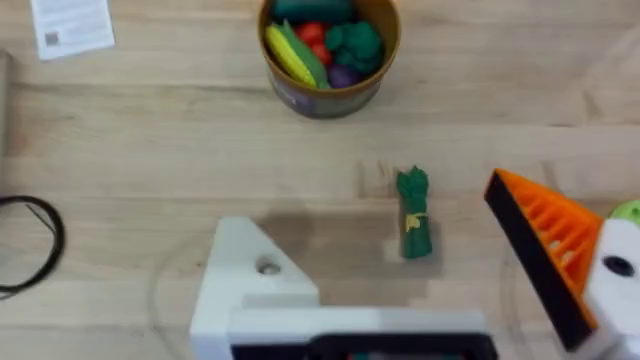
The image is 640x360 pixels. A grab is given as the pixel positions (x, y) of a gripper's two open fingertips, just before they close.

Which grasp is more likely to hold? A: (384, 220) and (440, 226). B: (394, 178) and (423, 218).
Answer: A

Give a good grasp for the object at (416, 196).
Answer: [[391, 211], [431, 211]]

